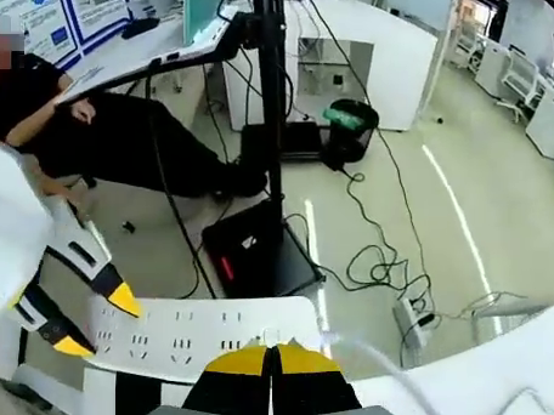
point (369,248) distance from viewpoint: 1.080 m.
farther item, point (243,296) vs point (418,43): Point (418,43).
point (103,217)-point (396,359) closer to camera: Point (396,359).
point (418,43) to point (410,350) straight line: 1.539 m.
